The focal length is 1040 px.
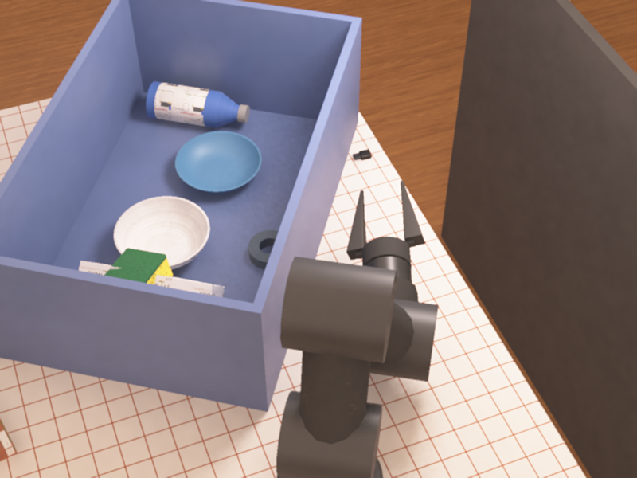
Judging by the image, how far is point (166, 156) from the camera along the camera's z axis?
1743 mm

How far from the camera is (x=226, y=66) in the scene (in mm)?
1761

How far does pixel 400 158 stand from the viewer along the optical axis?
9.126ft

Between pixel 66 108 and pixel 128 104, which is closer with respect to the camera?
pixel 66 108

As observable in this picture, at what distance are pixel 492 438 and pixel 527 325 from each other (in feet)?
2.917

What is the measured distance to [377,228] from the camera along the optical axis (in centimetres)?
163.9

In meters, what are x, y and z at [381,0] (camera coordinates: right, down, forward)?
(0.198, -0.744, 3.250)

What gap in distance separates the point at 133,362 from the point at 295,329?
38.3 cm

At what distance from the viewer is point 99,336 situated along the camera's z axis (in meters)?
1.374

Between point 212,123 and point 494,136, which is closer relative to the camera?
point 212,123

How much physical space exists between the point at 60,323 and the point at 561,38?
0.971 meters

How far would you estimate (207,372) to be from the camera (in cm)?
137.8

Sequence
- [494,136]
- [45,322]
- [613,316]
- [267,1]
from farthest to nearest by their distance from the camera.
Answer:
[267,1] > [494,136] > [613,316] > [45,322]

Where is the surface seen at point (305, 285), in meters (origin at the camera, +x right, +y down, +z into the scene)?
(-0.014, 0.049, 1.096)

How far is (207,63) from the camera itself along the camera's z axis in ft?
5.794

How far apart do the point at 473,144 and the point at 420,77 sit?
79.3 centimetres

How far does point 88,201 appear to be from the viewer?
5.493 ft

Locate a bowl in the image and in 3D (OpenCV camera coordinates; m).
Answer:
(218, 162), at (-0.166, -0.128, 1.729)
